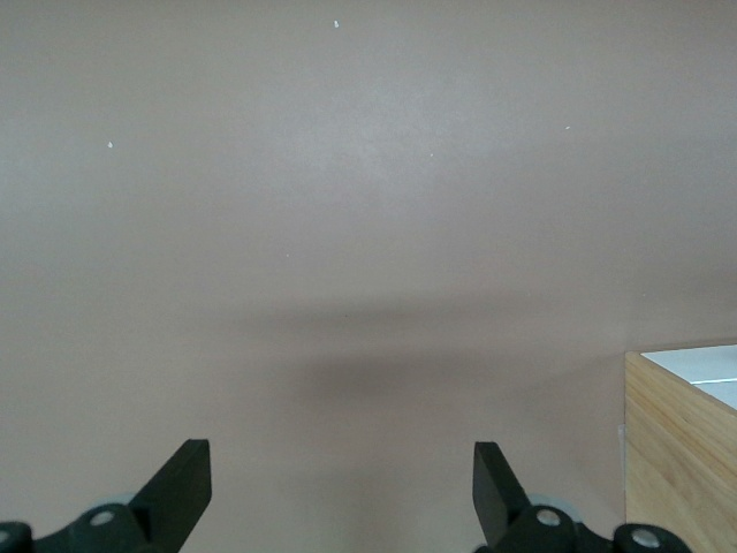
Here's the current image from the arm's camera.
Operator: Can you tell how far pixel [235, 468] is from the camera?
Robot: 62.3 centimeters.
Operator: Let me check the distance from pixel [677, 372] to pixel [495, 184].
Robot: 30.2 centimeters.
Operator: At what distance from the camera does pixel [247, 120] appear?
Robot: 54.3 centimeters.
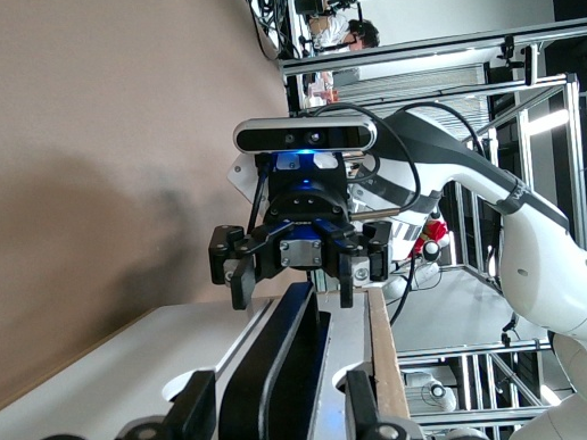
Operator: Can you tell how far pixel [162, 171] is from the camera?
Robot: 47.0 centimeters.
Operator: Let me check the distance from pixel [131, 353] to pixel [30, 395].
Robot: 6.1 centimeters.
Operator: At what distance from the camera does pixel [79, 381] appear?
Robot: 25.0 centimeters.
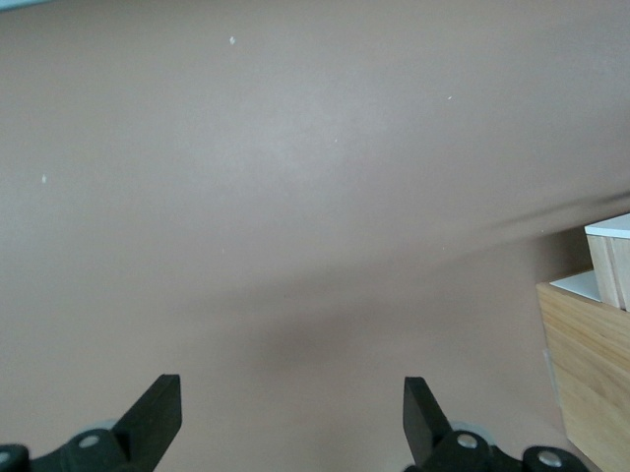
Operator: Can you tell how far pixel [151, 258] is from the camera?
Robot: 53.1 centimeters.
Operator: Let me check the distance from pixel [151, 258] to pixel [311, 55].
Robot: 35.3 centimeters.
Operator: At what distance from the camera does pixel [311, 55] appear?
Robot: 50.5 centimeters.
